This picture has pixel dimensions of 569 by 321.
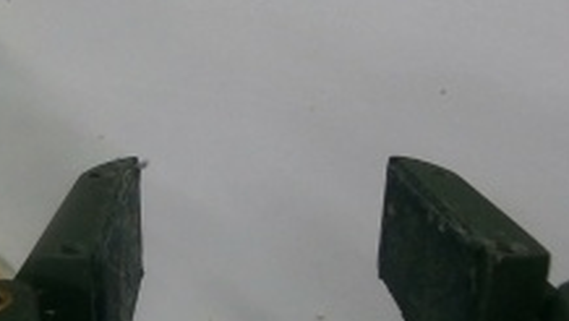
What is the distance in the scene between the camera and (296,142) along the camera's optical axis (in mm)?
204

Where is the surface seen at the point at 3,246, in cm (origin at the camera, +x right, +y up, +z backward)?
(-9.8, -3.0, -18.7)

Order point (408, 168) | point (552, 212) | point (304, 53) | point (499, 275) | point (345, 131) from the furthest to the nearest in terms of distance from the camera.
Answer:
1. point (304, 53)
2. point (345, 131)
3. point (552, 212)
4. point (408, 168)
5. point (499, 275)

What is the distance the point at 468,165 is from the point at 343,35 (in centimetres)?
7.4

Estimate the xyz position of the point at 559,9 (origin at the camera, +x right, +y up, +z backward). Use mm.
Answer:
(103, 57, -229)

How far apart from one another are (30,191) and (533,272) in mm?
177

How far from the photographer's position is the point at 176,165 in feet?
0.66

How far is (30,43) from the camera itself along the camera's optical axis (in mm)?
246

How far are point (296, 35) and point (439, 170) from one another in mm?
145

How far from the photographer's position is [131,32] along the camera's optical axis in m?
0.24

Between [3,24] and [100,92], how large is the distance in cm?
7.4

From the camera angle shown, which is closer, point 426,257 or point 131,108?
point 426,257

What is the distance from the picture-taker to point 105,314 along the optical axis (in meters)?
0.07

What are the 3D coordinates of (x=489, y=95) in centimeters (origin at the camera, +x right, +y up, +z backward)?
(7.1, 2.3, -20.8)

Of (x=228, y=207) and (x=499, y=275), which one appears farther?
(x=228, y=207)

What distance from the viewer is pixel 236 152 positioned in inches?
7.97

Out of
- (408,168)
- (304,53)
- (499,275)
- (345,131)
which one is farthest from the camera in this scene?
(304,53)

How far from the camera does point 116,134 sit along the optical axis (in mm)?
212

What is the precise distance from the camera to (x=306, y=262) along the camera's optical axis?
17.7cm

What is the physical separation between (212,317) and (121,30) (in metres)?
0.14

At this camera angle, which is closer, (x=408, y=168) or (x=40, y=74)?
(x=408, y=168)

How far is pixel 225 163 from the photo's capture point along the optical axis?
0.658ft
